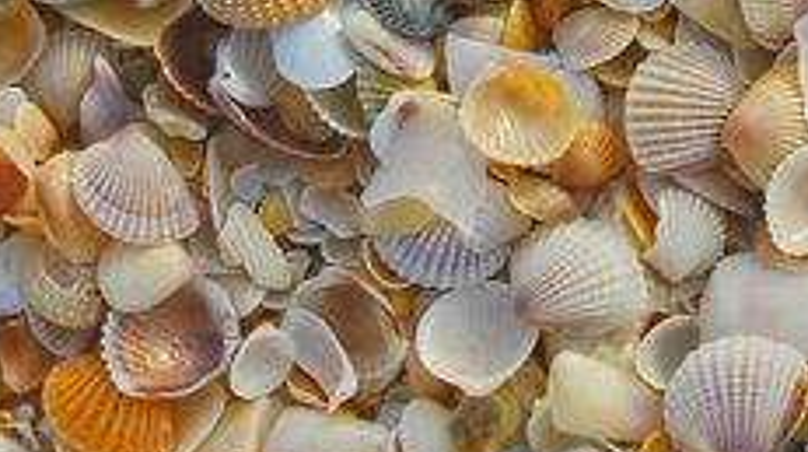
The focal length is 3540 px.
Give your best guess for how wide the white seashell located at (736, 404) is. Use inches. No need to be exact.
1 inch wide.
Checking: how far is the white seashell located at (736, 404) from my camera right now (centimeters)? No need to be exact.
About 53 centimeters from the camera.
